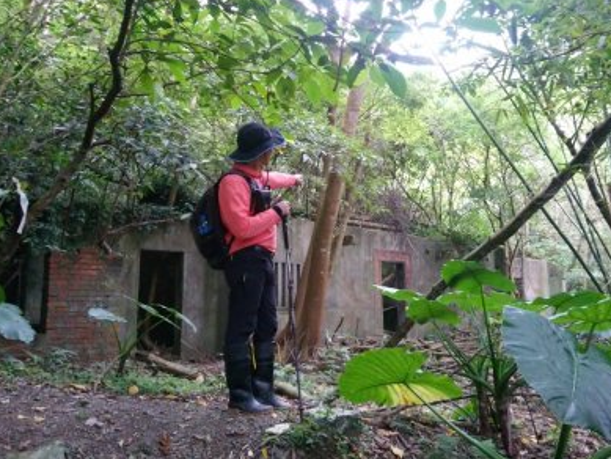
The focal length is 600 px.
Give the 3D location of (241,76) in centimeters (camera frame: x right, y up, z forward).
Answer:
(-37, 88, 346)

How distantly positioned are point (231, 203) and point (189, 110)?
11.5ft

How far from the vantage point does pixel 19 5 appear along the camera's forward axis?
221 inches

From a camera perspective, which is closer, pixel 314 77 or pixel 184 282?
pixel 314 77

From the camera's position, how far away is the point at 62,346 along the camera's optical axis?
24.8ft

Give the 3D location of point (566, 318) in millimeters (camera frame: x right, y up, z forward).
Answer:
(1016, -346, 2322)

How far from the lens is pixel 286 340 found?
7570 millimetres

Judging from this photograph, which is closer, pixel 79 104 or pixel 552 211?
pixel 79 104

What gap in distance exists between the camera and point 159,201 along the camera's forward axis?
881 centimetres

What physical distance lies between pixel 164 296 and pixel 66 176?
18.4 feet

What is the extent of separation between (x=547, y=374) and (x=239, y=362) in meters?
1.71

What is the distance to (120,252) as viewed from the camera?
27.0 feet

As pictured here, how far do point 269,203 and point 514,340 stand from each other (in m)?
1.69

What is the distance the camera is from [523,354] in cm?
180

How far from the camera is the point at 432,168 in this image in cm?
1315

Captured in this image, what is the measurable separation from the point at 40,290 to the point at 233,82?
567 cm

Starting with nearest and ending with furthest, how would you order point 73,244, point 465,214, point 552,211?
1. point 73,244
2. point 465,214
3. point 552,211

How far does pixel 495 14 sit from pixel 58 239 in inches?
256

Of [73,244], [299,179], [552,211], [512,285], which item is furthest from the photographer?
[552,211]

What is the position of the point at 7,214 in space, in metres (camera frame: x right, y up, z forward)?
(-3.54, 0.18, 7.16)

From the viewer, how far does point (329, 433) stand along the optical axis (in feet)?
9.06

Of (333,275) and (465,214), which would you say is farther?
(465,214)

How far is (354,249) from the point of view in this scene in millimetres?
11280
